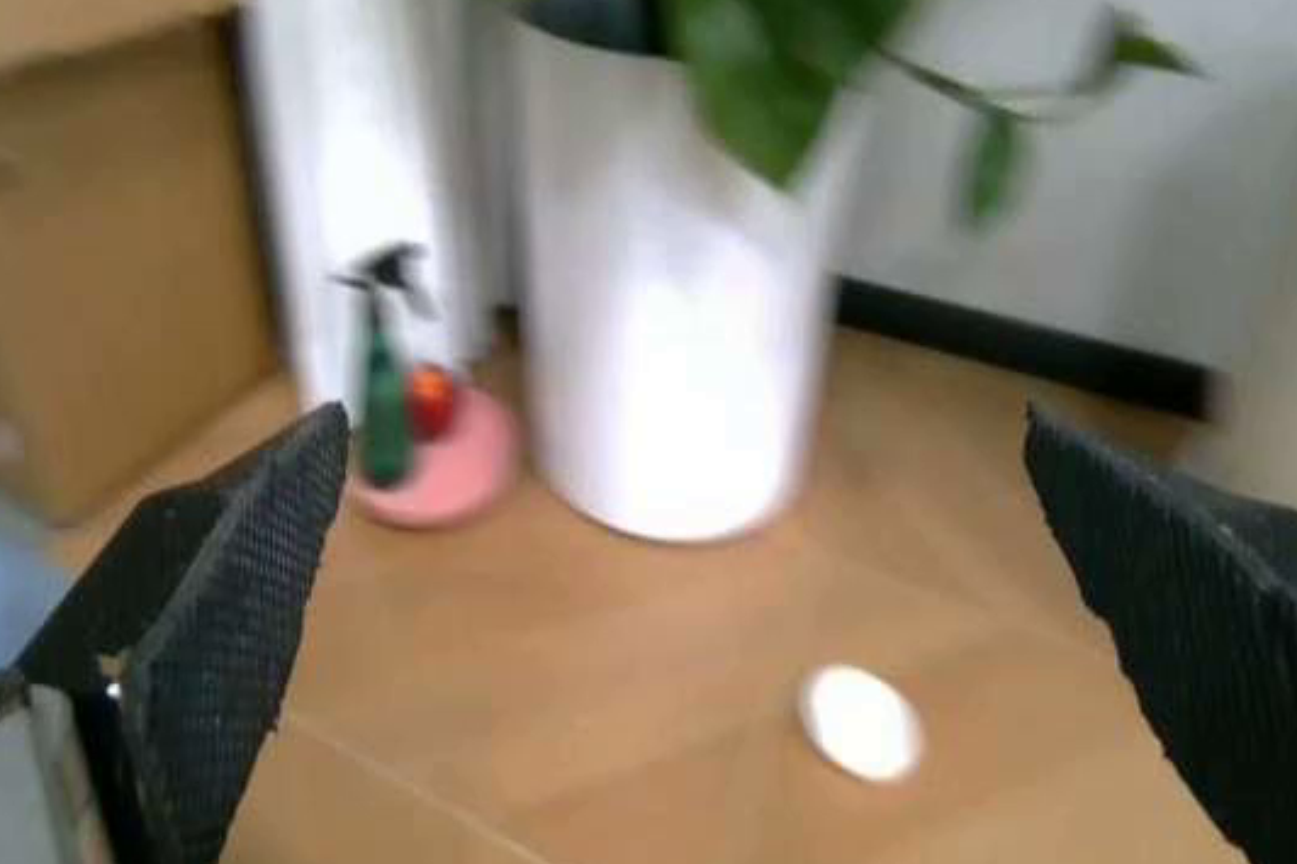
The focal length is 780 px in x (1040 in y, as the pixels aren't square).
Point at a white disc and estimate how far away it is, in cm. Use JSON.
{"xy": [860, 721], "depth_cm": 71.6}
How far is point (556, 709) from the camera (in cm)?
74.0
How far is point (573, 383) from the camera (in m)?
0.862
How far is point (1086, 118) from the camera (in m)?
1.011
